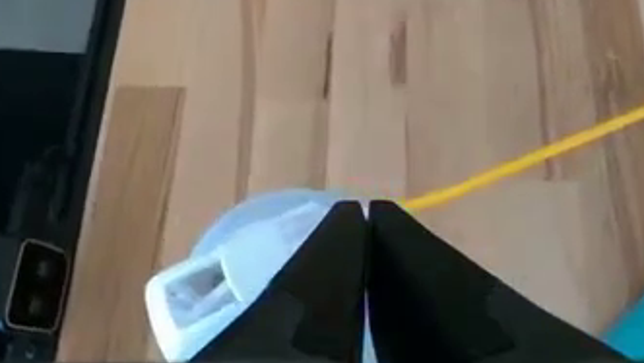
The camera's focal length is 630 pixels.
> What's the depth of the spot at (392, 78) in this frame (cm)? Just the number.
37.2
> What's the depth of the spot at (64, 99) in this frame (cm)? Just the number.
59.9
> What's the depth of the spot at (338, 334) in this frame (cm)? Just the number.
6.4
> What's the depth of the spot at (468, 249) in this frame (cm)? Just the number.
34.0
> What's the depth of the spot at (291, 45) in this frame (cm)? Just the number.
38.5
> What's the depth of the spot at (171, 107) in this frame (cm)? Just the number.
38.2
